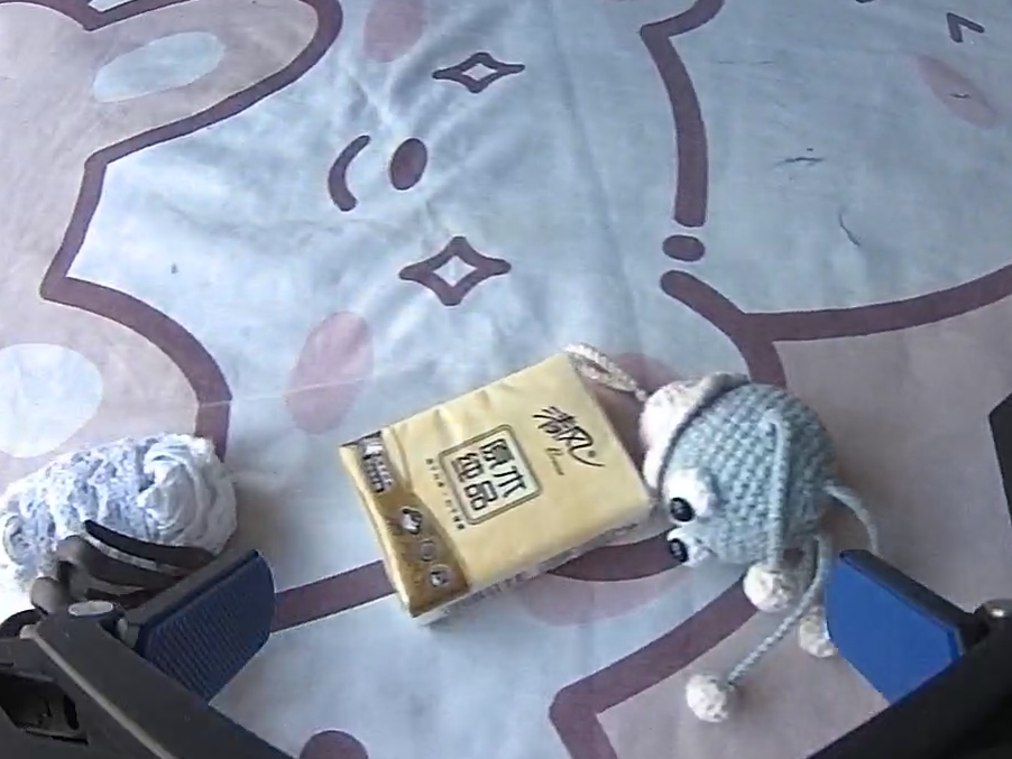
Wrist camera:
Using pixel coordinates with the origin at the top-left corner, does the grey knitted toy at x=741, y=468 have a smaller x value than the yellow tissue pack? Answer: no
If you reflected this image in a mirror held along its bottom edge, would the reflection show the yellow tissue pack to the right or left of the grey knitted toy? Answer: left
